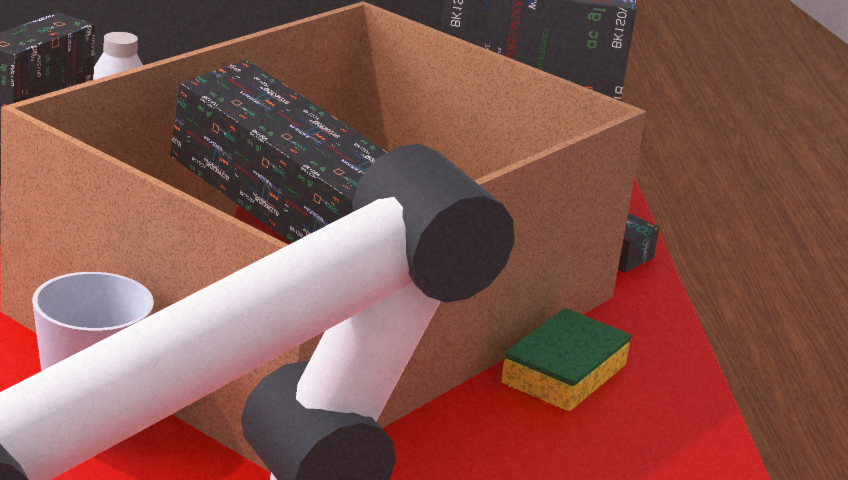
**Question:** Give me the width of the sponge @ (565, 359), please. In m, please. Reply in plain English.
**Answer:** For the sponge @ (565, 359), the width is 0.07 m.

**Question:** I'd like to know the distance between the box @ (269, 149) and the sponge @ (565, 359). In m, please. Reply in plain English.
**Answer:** Measured point to point, the box @ (269, 149) and the sponge @ (565, 359) are 0.27 m apart.

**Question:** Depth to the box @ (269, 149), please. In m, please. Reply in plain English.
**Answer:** From the viewpoint of this photo, the box @ (269, 149) is 1.28 m away.

